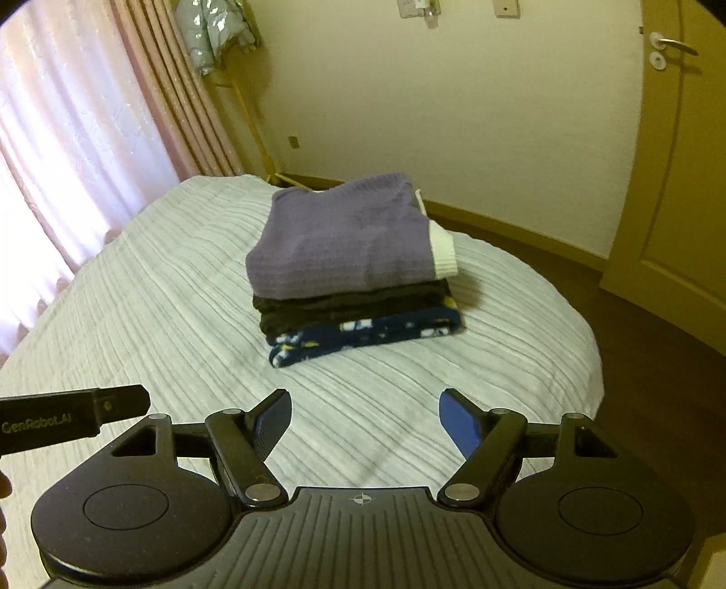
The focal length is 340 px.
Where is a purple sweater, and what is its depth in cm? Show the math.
Position in the image: (359, 236)
Edges: (250, 250), (428, 225)
Apparent size = √((428 − 250)² + (250 − 225)²) = 180 px
Real size ≈ 28.1 cm
Depth = focal length × real size ÷ apparent size = 340 × 28.1 ÷ 180 = 53.1 cm
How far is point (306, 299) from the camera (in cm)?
49.6
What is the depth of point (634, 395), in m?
0.872
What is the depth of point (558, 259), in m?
1.305
